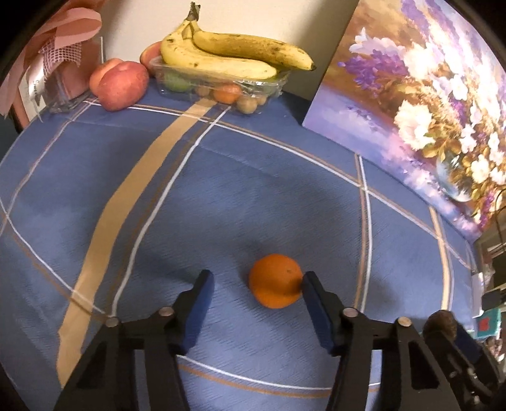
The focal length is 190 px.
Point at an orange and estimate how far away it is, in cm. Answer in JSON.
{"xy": [275, 281], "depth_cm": 11.7}
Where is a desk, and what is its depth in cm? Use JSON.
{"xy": [284, 196], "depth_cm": 17.8}
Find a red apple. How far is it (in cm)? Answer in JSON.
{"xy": [118, 85], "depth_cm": 15.0}
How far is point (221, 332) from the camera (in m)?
0.120
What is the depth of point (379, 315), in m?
0.149
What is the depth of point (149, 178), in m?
0.152
